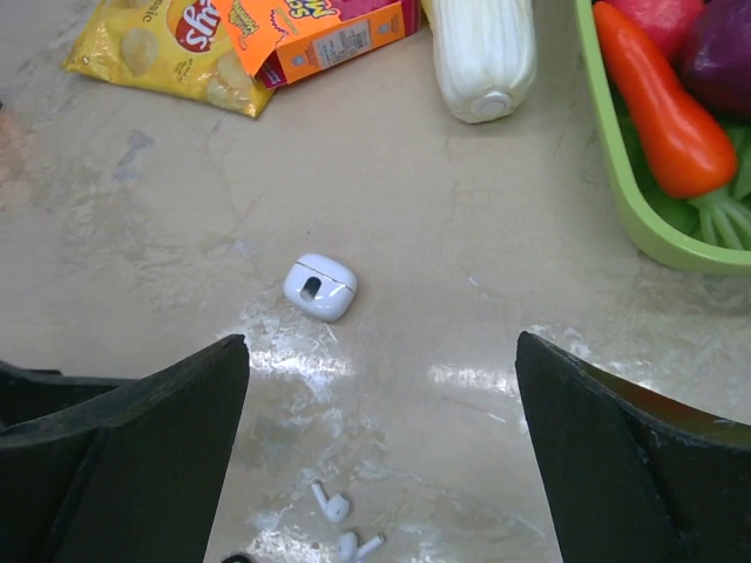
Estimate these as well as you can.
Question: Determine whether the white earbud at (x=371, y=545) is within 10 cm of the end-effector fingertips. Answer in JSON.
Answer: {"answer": false}

